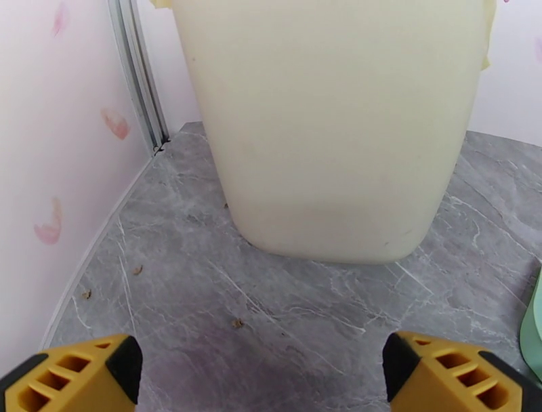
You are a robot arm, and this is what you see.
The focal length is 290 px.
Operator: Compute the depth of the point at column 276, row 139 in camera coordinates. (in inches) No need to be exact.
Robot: 6 inches.
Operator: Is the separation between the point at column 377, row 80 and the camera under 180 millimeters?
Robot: yep
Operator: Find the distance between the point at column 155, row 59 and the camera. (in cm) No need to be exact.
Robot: Estimated at 40 centimeters.
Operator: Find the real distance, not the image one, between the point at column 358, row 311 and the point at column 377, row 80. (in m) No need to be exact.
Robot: Roughly 0.16 meters.
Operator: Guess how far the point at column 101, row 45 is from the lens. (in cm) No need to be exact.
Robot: It's 31 centimeters away.
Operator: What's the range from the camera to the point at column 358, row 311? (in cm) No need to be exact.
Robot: Depth: 20 centimeters.
